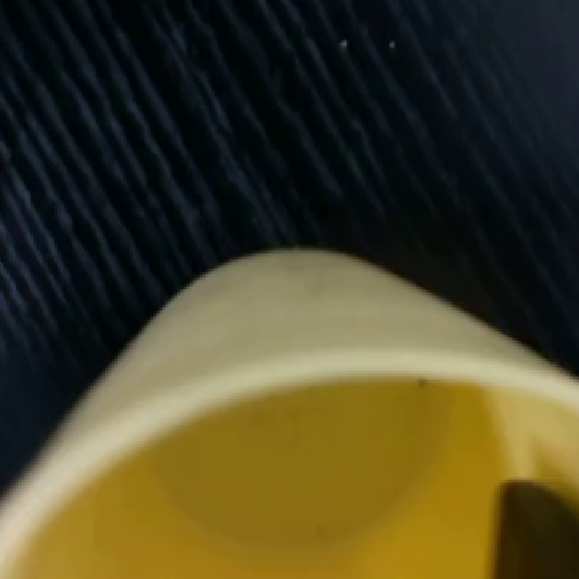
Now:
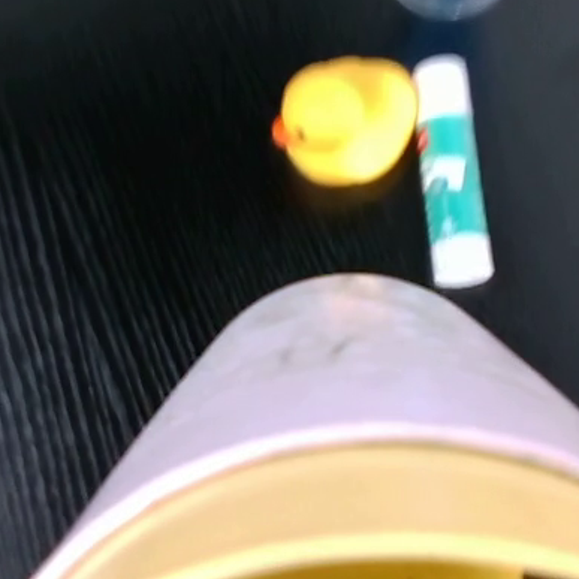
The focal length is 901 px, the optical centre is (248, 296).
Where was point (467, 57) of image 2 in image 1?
out of view
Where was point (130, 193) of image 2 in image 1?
out of view
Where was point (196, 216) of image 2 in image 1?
out of view
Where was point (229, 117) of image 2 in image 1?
out of view
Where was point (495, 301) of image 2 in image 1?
out of view
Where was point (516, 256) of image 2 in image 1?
out of view
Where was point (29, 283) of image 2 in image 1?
out of view
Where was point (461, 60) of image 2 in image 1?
out of view
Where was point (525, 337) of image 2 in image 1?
[27, 309]
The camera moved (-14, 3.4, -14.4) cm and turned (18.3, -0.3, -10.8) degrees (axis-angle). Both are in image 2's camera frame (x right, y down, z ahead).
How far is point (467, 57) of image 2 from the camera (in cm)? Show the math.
Same point in image 1: out of view, so can't triangulate
Depth ~ 33.6 cm
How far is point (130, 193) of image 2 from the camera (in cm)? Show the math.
Same point in image 1: out of view, so can't triangulate
Depth ~ 33.7 cm
